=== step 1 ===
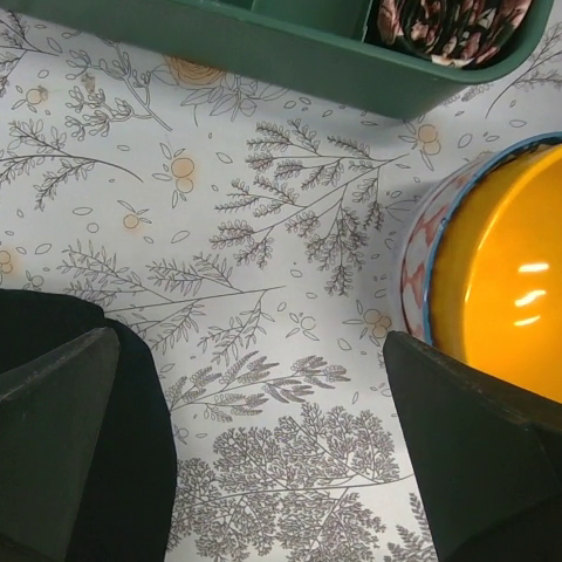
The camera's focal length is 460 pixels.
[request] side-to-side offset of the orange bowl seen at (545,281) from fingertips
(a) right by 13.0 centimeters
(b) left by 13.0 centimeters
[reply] a
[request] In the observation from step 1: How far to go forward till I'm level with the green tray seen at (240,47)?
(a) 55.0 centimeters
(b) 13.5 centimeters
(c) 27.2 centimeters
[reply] b
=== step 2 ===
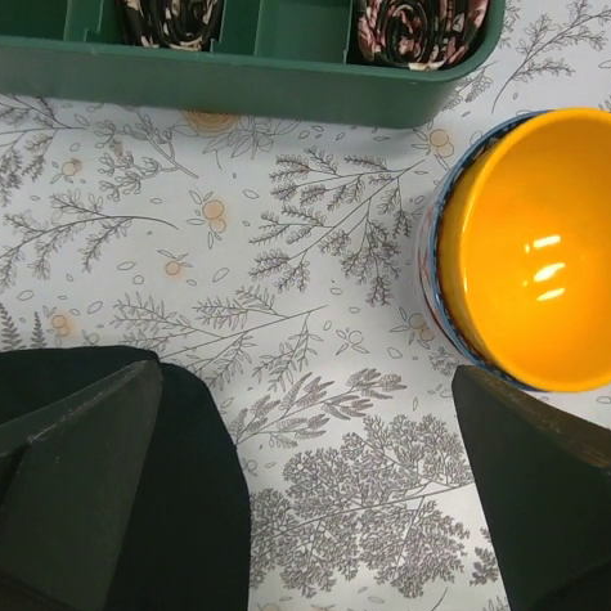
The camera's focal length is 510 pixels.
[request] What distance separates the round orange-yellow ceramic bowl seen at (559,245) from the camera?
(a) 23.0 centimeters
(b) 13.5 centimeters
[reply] a
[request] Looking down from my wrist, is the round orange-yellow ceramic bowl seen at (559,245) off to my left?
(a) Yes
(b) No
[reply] b
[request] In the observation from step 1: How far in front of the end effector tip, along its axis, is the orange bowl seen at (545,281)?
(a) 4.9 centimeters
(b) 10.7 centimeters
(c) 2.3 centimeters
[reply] a
